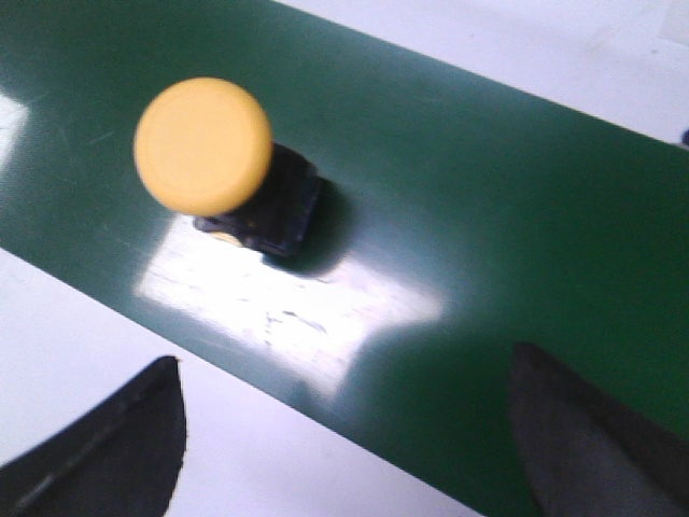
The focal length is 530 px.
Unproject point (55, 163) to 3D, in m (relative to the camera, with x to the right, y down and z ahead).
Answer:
(-0.124, -0.036, 0.232)

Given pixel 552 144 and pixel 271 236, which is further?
pixel 552 144

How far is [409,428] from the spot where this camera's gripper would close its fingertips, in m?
0.085

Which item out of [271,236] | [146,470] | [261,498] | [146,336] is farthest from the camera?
[146,336]

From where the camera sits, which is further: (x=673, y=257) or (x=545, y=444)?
(x=673, y=257)

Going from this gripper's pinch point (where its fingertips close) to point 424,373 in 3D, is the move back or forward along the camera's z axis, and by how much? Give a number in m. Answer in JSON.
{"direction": "forward", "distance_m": 0.078}

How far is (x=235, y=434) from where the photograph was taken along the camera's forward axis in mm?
271

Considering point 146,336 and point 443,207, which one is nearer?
point 443,207

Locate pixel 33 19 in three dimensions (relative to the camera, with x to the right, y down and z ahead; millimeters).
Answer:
(-143, -105, 249)

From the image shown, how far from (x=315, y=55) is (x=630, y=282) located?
14.9 cm

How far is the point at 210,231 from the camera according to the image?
0.563 feet

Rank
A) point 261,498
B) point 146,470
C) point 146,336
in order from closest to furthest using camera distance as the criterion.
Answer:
point 146,470
point 261,498
point 146,336

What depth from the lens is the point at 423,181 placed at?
20.6 cm

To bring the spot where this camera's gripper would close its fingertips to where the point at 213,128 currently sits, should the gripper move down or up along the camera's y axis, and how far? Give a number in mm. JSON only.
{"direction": "up", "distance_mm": 61}

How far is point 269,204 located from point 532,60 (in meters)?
0.189

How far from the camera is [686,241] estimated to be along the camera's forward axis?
18.9cm

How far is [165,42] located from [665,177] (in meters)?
0.209

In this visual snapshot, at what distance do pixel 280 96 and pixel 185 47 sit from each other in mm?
50

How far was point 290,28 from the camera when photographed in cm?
22.6

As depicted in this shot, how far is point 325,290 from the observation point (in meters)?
0.205

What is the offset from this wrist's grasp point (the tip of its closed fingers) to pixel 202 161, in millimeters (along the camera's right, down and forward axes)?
(-37, -53, 16)

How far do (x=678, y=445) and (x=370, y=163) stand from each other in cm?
15.2

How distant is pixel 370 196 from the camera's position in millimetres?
208

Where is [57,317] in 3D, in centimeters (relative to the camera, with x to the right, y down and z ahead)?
(-15.7, 3.9, 29.6)

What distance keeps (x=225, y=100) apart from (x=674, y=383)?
0.172 metres

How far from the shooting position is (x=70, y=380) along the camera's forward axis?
288 mm

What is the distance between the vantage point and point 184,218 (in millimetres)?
218
